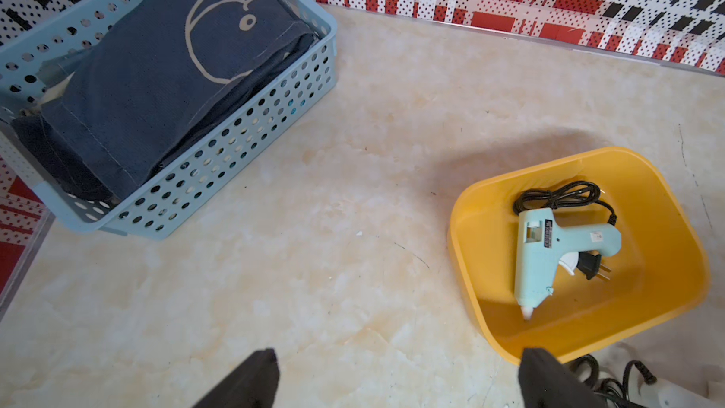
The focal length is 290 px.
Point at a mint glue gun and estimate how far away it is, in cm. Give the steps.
Pixel: (558, 253)
Edge pixels: (524, 210), (569, 271)
Span in pixels = sqrt((569 - 524)**2 + (271 - 210)**2) = 76 px
Physical span ~ 7.8 cm
Distance = focal length * physical span / span in pixels = 290 * 7.8 / 76 = 29.8 cm
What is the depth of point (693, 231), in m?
0.295
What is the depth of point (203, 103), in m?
0.268
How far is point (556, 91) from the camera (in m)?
0.419
